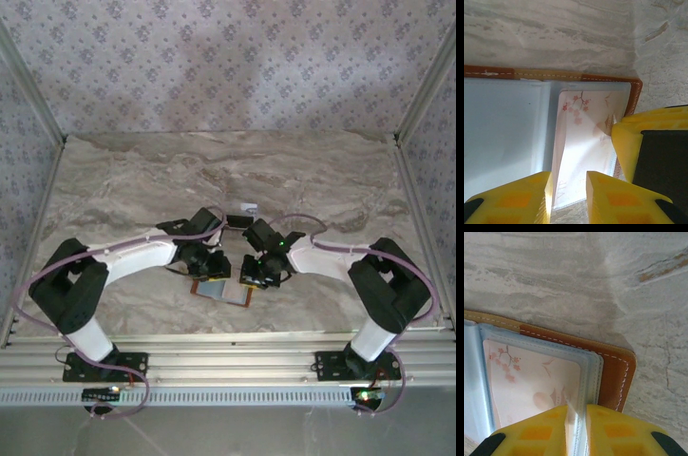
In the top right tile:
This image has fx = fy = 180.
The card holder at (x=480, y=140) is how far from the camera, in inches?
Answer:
3.8 inches.
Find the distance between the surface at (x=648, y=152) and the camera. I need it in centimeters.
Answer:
10.2 centimeters.
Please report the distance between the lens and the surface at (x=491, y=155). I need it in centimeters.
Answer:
10.3 centimeters.
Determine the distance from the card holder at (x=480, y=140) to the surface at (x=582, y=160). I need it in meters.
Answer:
0.072 meters.
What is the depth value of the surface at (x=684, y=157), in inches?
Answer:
3.5 inches.
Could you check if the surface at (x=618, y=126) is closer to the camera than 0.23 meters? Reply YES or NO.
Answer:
YES.
